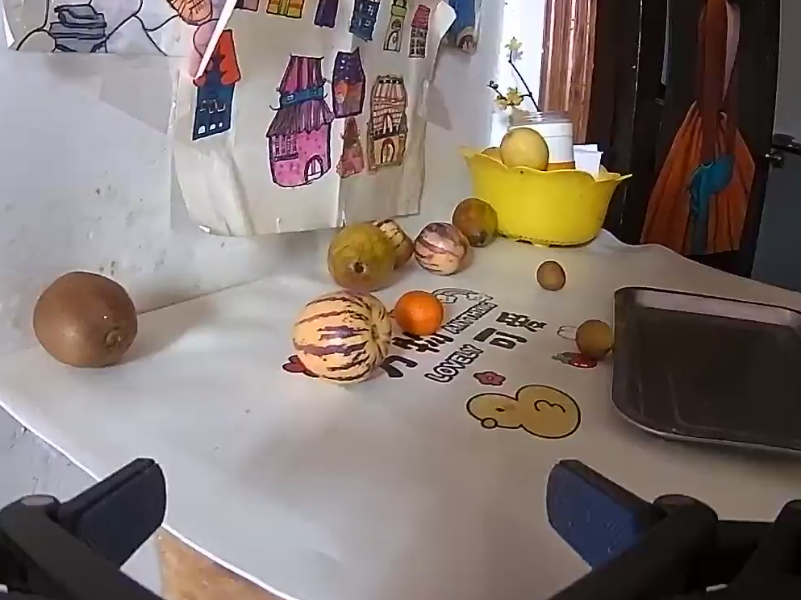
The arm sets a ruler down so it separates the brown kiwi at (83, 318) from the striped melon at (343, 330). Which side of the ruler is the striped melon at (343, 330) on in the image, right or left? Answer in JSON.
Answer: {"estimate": "right"}
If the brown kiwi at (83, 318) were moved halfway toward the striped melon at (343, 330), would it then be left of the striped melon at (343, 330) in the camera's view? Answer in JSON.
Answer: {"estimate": "yes"}
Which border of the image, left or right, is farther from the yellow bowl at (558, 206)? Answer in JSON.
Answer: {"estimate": "left"}
